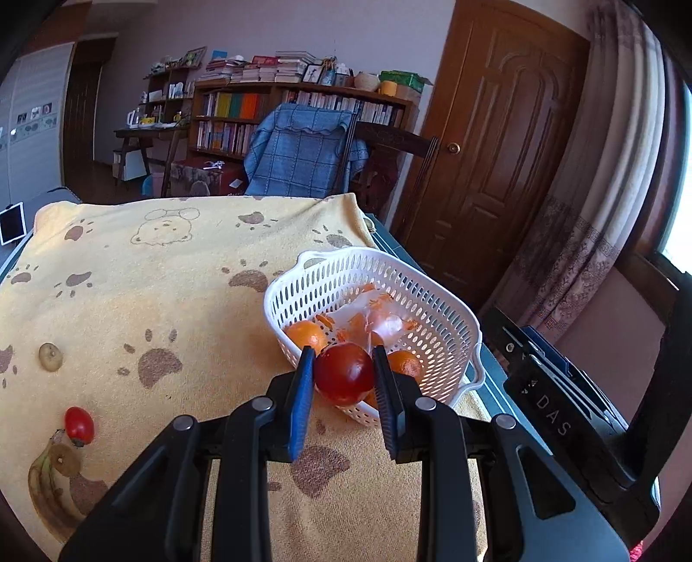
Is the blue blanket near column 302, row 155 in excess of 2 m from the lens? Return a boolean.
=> False
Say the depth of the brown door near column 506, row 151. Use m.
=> 1.119
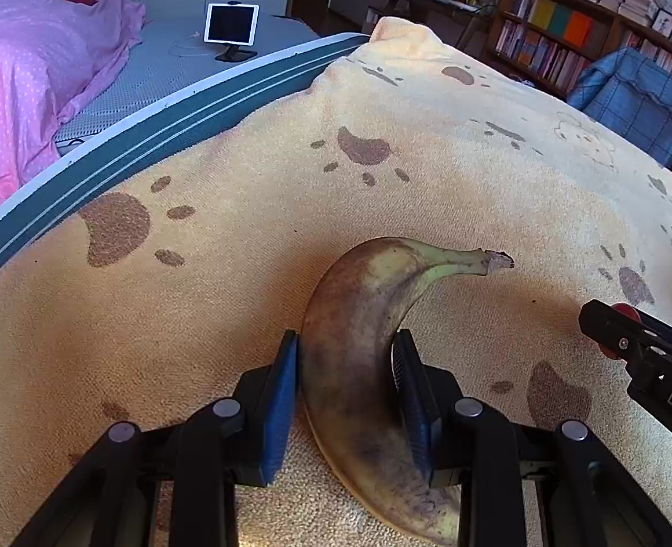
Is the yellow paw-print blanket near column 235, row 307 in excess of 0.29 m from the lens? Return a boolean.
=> False
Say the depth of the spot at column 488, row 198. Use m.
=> 0.223
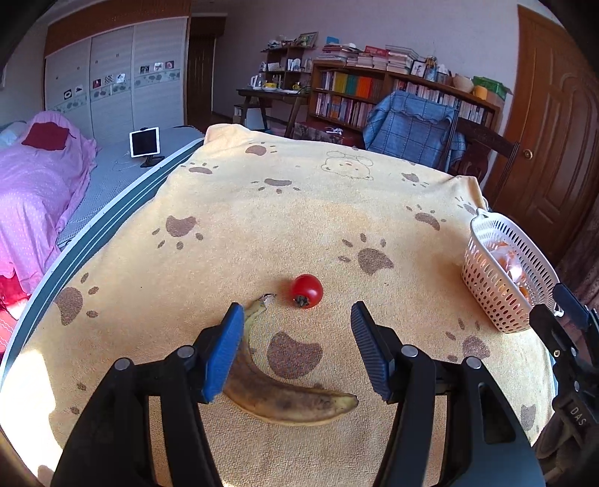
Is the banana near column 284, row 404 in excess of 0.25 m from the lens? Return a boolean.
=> False
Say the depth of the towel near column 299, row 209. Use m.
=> 0.288
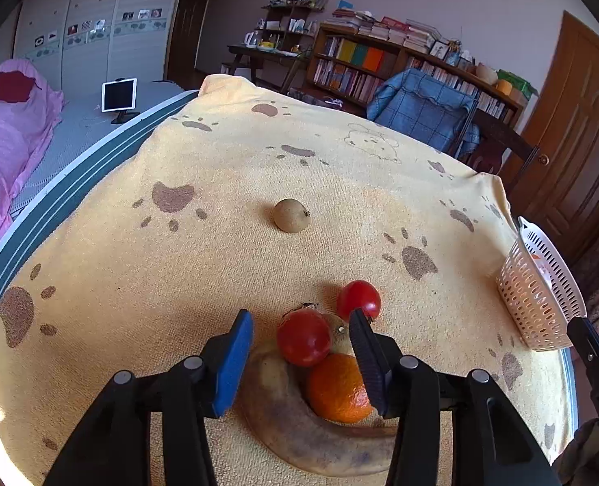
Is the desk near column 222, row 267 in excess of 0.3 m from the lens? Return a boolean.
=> False
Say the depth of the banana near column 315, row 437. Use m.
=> 0.086
